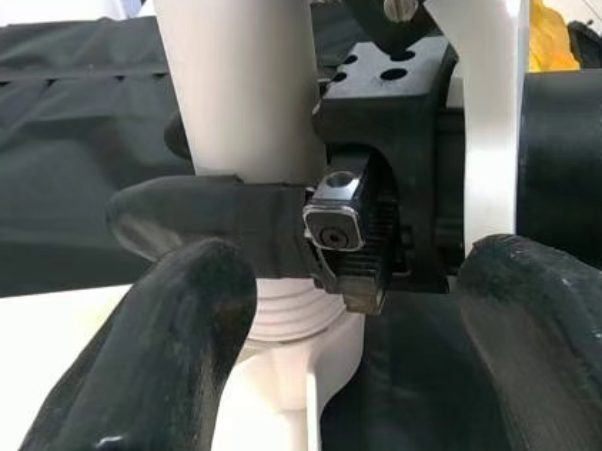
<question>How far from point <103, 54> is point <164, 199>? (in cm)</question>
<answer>30.3 centimetres</answer>
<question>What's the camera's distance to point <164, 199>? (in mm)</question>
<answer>140 millimetres</answer>
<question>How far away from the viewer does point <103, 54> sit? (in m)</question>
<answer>0.402 metres</answer>
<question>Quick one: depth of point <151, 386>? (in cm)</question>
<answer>6.1 centimetres</answer>
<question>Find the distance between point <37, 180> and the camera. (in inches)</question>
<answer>11.6 inches</answer>
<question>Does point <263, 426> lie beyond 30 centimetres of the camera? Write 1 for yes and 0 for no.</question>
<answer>0</answer>
